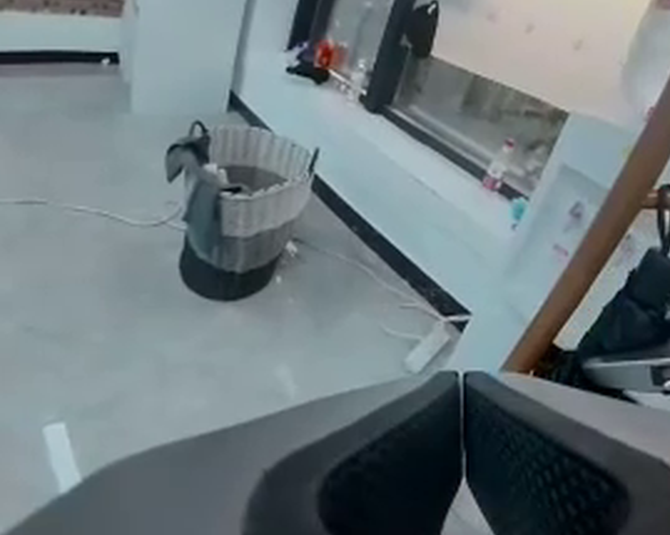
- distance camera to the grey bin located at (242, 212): 3 ft
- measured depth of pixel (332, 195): 6 ft
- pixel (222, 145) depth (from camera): 4 ft
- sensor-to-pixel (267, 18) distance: 7 ft
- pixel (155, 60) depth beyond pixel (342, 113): 1 ft
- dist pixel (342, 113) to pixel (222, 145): 2 ft
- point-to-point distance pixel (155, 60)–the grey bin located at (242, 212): 5 ft
